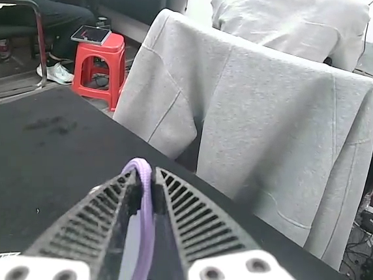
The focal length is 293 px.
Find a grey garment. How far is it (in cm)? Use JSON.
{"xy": [251, 117], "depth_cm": 61.6}
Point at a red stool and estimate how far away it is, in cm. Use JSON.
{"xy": [97, 49], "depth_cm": 179.5}
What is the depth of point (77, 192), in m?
0.528
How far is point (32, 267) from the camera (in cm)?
7.5
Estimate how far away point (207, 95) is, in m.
0.690
